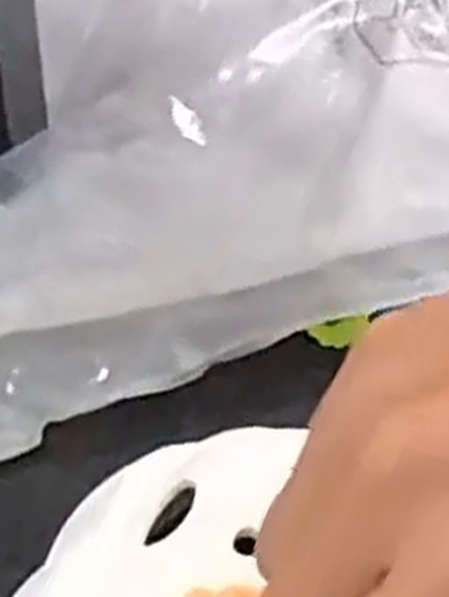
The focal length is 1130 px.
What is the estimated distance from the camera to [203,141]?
0.503m

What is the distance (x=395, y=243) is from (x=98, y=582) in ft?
0.733

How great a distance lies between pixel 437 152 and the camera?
18.61 inches

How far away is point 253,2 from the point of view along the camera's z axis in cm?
57.7

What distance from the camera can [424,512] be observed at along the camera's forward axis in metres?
0.194

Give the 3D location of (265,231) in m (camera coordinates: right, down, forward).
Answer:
(0.017, -0.028, 0.462)

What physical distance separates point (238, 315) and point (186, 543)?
0.170 m

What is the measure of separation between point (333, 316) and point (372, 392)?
0.233 metres

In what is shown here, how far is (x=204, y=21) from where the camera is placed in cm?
57.7

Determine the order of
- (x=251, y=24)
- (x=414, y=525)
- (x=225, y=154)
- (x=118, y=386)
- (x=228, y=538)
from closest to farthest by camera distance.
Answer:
(x=414, y=525), (x=228, y=538), (x=118, y=386), (x=225, y=154), (x=251, y=24)

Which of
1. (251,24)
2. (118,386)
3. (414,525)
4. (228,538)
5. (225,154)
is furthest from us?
(251,24)

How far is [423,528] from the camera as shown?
0.194 metres

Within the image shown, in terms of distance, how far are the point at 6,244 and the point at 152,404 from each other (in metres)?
0.097

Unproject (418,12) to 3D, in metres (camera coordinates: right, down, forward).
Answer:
(0.095, -0.140, 0.552)

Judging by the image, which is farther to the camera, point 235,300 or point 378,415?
point 235,300

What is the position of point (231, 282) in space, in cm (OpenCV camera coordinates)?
(0.3, -0.6, 44.6)

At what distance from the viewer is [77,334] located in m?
0.438

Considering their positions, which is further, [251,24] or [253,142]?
[251,24]

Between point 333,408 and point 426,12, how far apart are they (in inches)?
15.19

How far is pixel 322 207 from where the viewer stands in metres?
0.465

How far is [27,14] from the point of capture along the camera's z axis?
48.5 cm

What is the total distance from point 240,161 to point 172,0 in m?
0.139

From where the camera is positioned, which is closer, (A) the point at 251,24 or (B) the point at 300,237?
(B) the point at 300,237
